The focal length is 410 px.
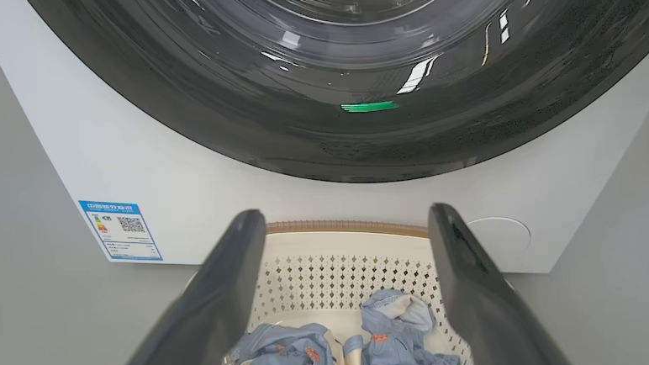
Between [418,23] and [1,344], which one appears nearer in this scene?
[418,23]

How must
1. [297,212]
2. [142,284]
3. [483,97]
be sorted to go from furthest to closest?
[142,284] → [297,212] → [483,97]

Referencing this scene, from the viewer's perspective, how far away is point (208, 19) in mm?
320

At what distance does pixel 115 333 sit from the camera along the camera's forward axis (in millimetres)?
498

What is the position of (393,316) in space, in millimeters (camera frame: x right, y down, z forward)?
(77, 150, 472)

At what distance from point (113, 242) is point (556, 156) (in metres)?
0.502

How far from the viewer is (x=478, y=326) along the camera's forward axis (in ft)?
0.258

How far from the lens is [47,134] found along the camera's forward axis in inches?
15.93

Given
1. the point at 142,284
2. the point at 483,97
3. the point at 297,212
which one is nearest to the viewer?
the point at 483,97

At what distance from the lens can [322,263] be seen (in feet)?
1.557

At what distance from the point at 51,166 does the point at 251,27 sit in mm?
540

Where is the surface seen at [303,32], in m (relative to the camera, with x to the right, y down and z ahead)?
(-0.017, -0.125, 0.342)

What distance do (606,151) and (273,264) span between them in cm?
36.2

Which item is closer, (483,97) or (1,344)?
(483,97)

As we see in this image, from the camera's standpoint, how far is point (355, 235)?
1.485ft

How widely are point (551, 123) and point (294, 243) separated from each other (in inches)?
10.97

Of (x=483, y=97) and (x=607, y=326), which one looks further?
(x=607, y=326)

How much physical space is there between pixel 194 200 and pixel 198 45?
0.619 ft

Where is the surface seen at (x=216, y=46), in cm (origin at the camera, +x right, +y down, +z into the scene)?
(-8.4, -10.5, 32.3)

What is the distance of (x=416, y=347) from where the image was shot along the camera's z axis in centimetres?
46.5

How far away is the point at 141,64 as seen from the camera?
0.320 meters

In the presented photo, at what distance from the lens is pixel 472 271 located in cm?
8.5

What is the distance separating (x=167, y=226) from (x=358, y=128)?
0.267m
